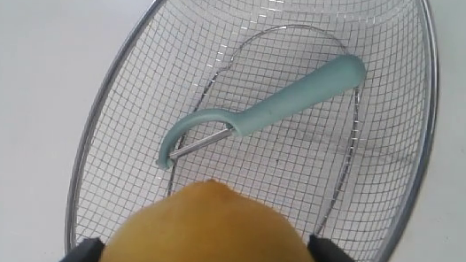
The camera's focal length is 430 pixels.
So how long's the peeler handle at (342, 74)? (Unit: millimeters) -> 101
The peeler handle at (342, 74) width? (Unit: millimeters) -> 20
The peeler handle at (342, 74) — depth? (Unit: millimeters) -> 298
